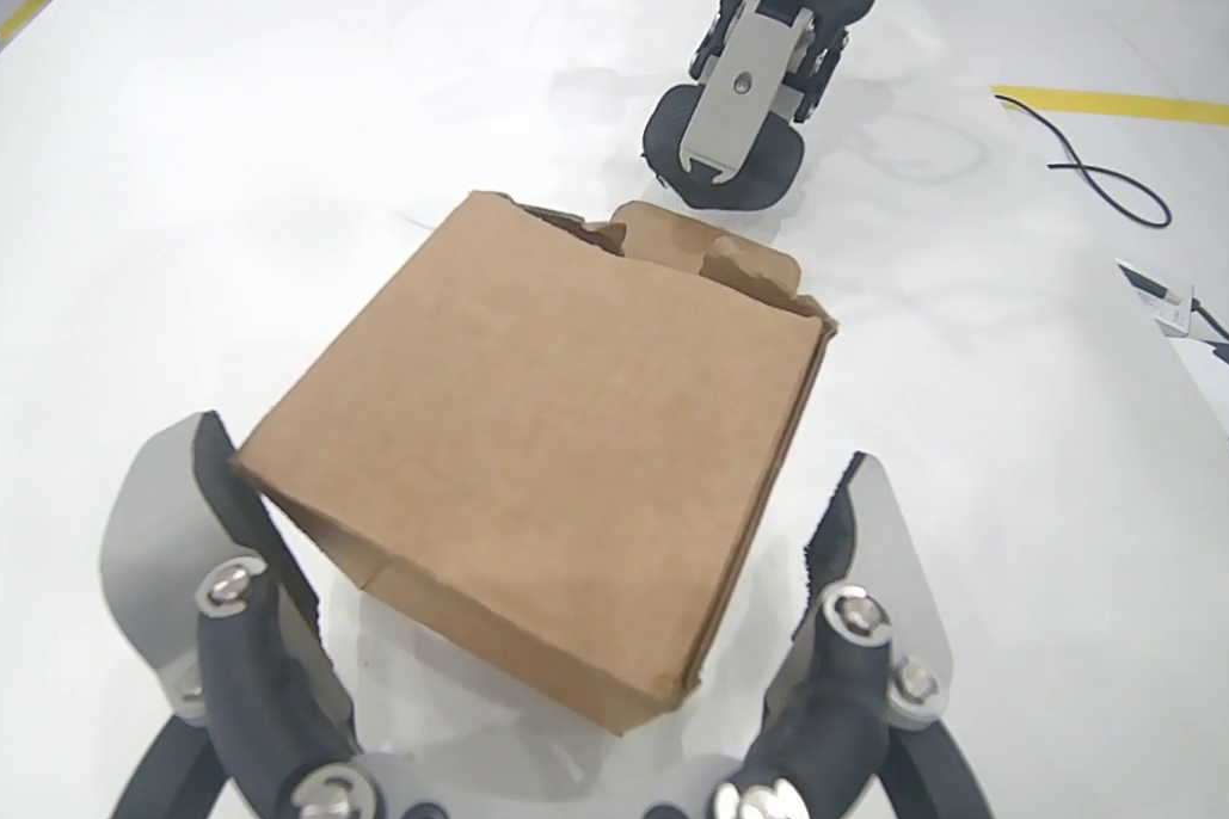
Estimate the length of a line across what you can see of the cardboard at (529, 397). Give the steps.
Actual size ≈ 8.1 cm
Edges: (367, 305), (753, 524)
Apparent size = √((753 − 367)² + (524 − 305)²) = 444 px
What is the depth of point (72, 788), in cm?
13.5
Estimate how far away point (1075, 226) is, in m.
0.249
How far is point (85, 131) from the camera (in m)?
0.282
